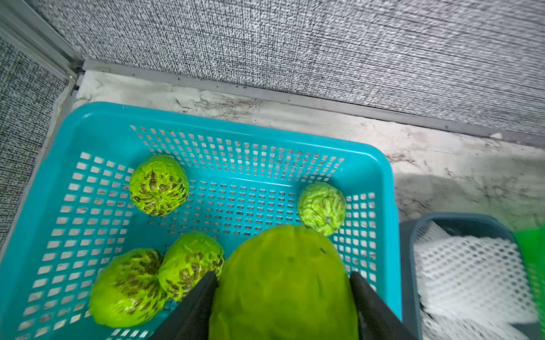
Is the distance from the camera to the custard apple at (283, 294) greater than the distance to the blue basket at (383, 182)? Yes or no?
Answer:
No.
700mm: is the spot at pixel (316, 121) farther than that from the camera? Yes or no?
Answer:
No.
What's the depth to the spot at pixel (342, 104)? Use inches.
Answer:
13.9
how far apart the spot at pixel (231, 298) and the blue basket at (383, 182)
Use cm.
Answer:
19.9
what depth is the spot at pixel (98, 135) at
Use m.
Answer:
0.208
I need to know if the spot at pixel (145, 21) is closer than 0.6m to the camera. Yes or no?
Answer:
Yes.
